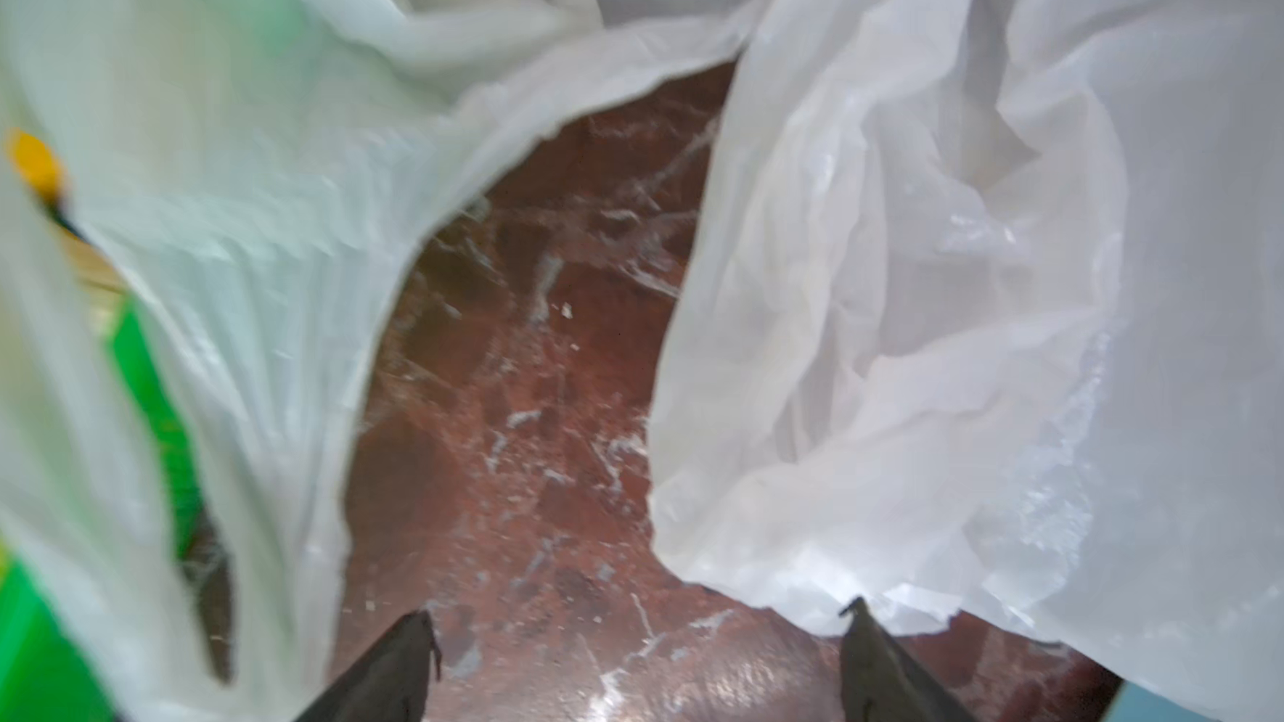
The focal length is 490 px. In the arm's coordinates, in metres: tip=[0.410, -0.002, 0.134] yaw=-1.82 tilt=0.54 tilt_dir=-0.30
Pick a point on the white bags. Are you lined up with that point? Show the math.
White bags: pixel (1006, 294)
Spot straight below the gripper: (624, 499)
Offset right in the picture ≈ 0.113 m
Offset up in the picture ≈ 0.073 m
Picture right, in the arm's axes = (cos(yaw), sin(yaw)) = (cos(-1.82), sin(-1.82)) = (-0.247, -0.969)
Picture up, in the arm's axes = (-sin(yaw), cos(yaw)) = (0.969, -0.247)
Move = offset right * picture right + offset up * picture up = 0.113 * (-0.247, -0.969) + 0.073 * (0.969, -0.247) = (0.043, -0.128) m
New position = tip + move = (0.410, -0.002) + (0.043, -0.128) = (0.453, -0.130) m
Distance to move = sqrt(0.043^2 + (-0.128)^2) = 0.135 m
Lined up (within 0.02 m)? 0.135 >= 0.02, so no
